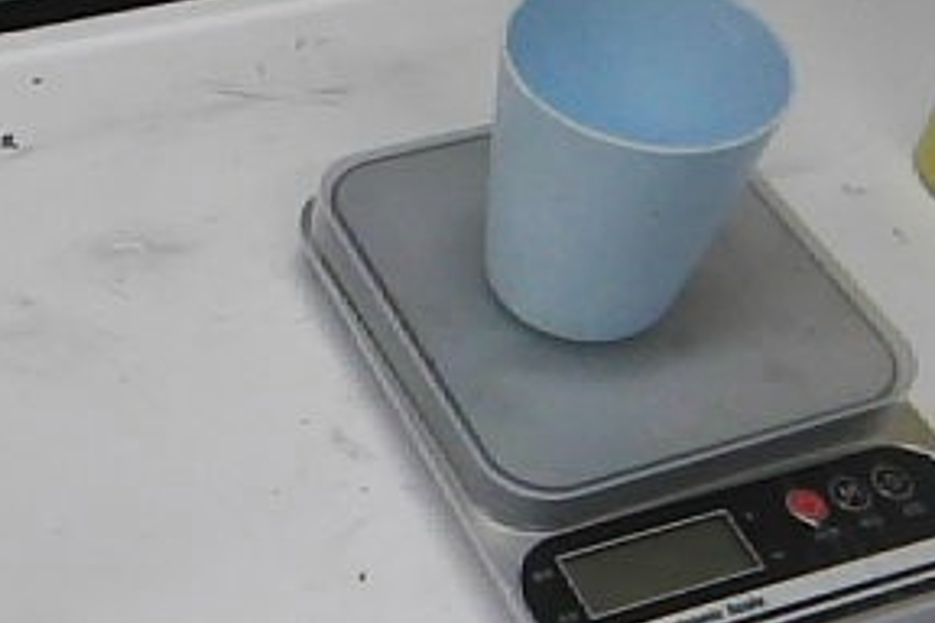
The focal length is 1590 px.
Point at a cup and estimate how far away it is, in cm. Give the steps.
Position in the image: (644, 85)
Opposite edges: (491, 140), (749, 172)
Apparent size = sqrt((749 - 491)^2 + (172 - 140)^2) = 260 px
True size: about 6.6 cm
Distance = focal length * true size / apparent size = 1590 * 6.6 / 260 = 40.4 cm
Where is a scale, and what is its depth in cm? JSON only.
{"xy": [709, 504], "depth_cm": 44.7}
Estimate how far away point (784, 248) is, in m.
0.495
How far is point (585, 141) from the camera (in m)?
0.393
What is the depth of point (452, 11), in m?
0.627
